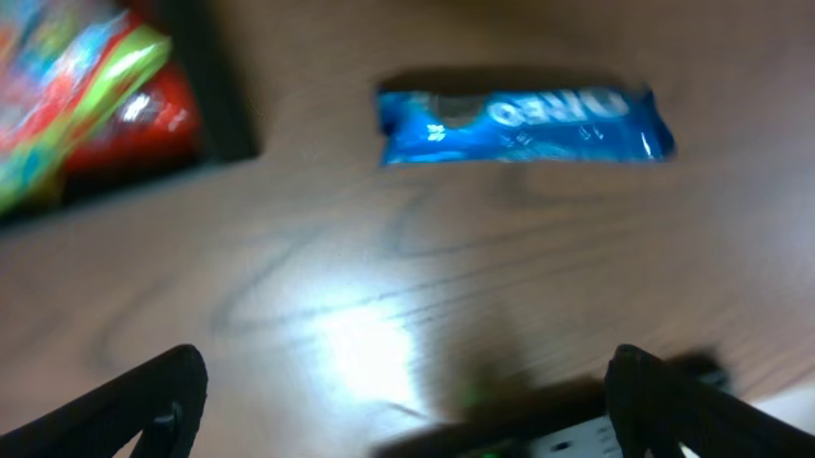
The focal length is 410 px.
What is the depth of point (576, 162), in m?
0.294
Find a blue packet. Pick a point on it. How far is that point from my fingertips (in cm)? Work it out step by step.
Where the fingertips would meet: pixel (402, 378), depth ≈ 9.5 cm
Blue packet: pixel (592, 125), depth ≈ 24.8 cm
Forward = object depth - fingertip depth = 24.8 - 9.5 = 15.3 cm
Right of the fingertips ≈ 11.4 cm
Down from the fingertips ≈ -9.6 cm
Total distance = √(forward² + right² + down²) = √(15.3² + 11.4² + (-9.6)²) = 21.4 cm
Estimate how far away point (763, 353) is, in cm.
33.8
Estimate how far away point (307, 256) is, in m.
0.298
